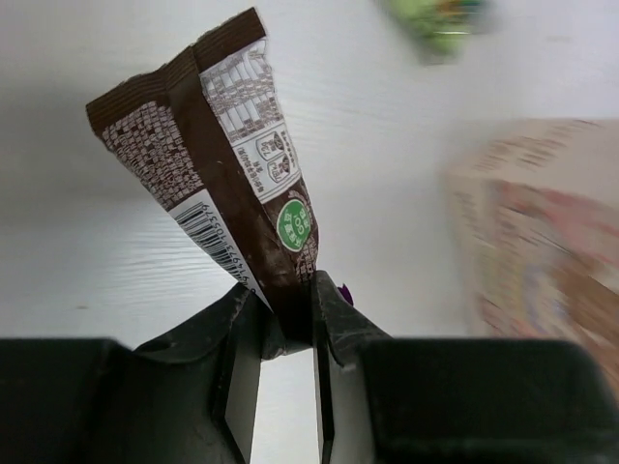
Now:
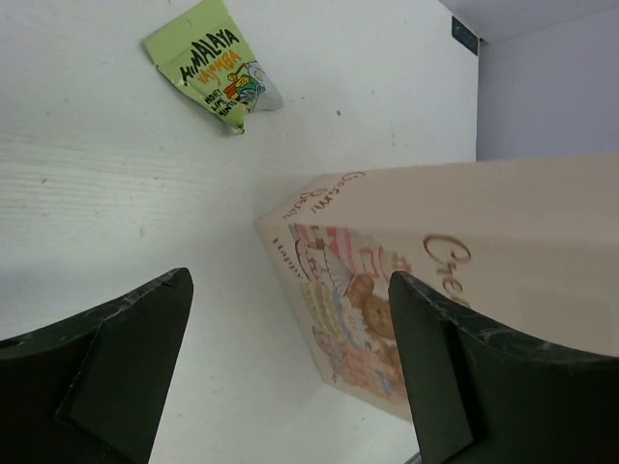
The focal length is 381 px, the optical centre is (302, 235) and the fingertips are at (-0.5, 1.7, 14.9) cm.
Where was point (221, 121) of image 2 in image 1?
[421, 45]
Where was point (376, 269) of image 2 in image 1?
[613, 251]
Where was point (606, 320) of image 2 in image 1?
out of view
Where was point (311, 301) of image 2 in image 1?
[487, 266]
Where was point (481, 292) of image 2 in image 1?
out of view
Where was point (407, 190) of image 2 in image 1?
out of view
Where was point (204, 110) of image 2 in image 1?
[405, 31]
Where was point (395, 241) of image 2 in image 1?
out of view
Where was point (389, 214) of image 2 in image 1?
out of view
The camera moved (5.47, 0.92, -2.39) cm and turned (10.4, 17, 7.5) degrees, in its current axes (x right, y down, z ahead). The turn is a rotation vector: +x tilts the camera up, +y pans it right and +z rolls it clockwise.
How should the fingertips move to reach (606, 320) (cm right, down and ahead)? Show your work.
Same point in image 1: out of view, so can't triangulate
Depth ~ 17.7 cm
Right of the camera ~ 14.4 cm
Down from the camera ~ 4.0 cm
From the fingertips = (right, down, depth) - fingertips = (14.4, 4.0, 17.7) - (-0.5, 1.7, 14.9) = (14.9, 2.3, 2.8) cm
Between the fingers? no
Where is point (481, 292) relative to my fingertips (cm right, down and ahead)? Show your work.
Same point in image 1: out of view, so can't triangulate
Depth ~ 21.7 cm
Right of the camera = (x - centre x) * depth / focal length = (481 - 302) * 21.7 / 381 = 10.2 cm
Down from the camera = (y - centre y) * depth / focal length = (292 - 235) * 21.7 / 381 = 3.2 cm
From the fingertips = (right, down, depth) - fingertips = (10.2, 3.2, 21.7) - (-0.5, 1.7, 14.9) = (10.7, 1.5, 6.8) cm
Between the fingers? no
